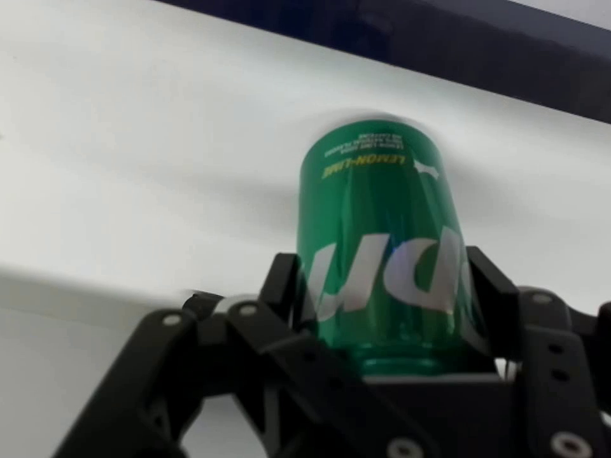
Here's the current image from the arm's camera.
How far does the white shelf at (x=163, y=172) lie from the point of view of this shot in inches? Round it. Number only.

9

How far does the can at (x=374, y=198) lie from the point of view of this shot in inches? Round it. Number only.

6

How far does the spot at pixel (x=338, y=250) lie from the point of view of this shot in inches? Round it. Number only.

6

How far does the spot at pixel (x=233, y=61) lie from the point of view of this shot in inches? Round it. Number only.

7

